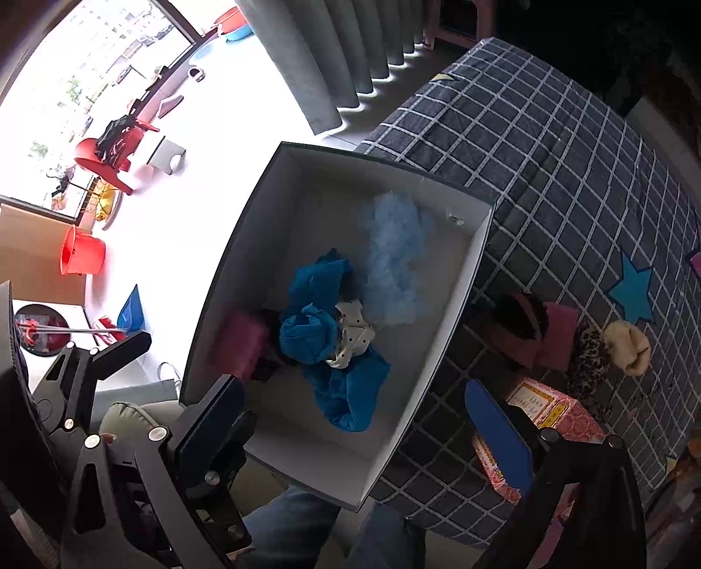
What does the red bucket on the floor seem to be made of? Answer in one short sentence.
It seems to be made of plastic.
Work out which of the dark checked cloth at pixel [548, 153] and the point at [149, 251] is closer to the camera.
the dark checked cloth at pixel [548, 153]
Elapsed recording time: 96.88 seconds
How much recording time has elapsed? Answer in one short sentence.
The elapsed recording time is 96.88 seconds.
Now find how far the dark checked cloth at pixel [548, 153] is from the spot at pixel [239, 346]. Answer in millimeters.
around 447 millimetres
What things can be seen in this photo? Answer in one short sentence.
There is an open grey box with cloths in it, a dark checked bed cover, a patterned pink carton, grey curtains, a red bucket and a red chair.
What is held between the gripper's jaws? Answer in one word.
Nothing
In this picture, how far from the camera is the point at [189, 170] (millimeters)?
around 1076 millimetres
